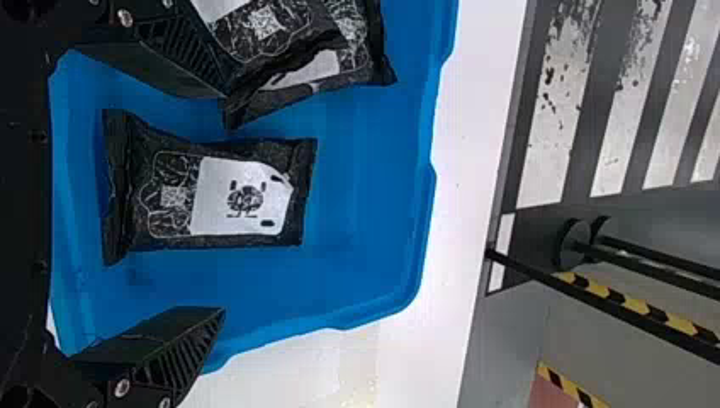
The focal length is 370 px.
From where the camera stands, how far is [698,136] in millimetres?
2916

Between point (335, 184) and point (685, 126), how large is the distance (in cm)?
346.5

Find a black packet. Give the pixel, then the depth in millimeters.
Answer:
[247,196], 248 millimeters

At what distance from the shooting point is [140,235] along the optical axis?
219 mm

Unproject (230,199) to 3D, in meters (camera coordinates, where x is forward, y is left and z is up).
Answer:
(0.243, 0.086, 0.002)

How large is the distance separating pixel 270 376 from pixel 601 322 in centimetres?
230.0

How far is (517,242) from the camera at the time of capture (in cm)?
191.0

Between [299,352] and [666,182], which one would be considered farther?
[666,182]

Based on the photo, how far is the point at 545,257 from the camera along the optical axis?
2.112 metres

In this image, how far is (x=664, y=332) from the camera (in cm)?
118.4

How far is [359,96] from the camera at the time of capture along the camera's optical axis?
0.311 metres

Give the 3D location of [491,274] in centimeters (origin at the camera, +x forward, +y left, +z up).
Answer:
(185.6, -66.3, -36.4)

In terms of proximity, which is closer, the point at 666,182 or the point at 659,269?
the point at 659,269

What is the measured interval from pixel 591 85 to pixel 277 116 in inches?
83.42

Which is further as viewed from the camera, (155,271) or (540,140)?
(540,140)

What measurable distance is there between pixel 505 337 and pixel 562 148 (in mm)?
1092

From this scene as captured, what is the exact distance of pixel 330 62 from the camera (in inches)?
9.92

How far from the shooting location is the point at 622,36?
193.0cm
